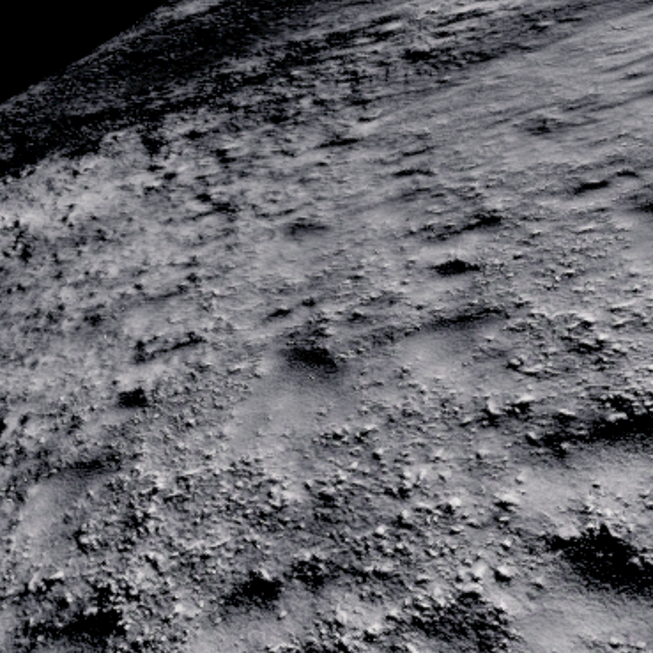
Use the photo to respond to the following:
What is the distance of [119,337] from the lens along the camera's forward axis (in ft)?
30.0

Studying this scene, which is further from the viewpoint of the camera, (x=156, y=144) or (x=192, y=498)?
(x=156, y=144)

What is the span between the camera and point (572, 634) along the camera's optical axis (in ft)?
8.38

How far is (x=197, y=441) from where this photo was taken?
5.70 meters

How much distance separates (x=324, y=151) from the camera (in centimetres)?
1380

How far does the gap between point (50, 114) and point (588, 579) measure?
39.7 meters

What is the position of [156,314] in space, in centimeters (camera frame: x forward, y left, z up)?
(931, 253, 12)

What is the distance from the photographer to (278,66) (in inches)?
1013

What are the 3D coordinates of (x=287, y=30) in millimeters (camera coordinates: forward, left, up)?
(31162, 1606, 14469)

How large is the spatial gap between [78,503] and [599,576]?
484 cm

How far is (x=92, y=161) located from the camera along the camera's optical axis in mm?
24511

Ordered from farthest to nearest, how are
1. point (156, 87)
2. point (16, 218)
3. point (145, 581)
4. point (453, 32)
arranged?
point (156, 87) → point (16, 218) → point (453, 32) → point (145, 581)

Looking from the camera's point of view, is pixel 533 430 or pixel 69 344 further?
pixel 69 344

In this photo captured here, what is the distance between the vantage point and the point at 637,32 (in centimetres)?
1149

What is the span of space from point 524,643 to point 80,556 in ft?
12.7

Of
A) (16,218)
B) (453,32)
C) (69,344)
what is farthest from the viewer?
(16,218)

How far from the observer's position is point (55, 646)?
13.7ft

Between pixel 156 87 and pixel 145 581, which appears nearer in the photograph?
pixel 145 581

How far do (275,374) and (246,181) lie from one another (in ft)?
30.5

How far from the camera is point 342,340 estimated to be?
6135 mm

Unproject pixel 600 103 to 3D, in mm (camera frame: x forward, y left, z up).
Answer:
(8935, -4368, 3484)

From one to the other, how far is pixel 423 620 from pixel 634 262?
3.79 meters

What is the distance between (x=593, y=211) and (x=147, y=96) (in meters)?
30.2
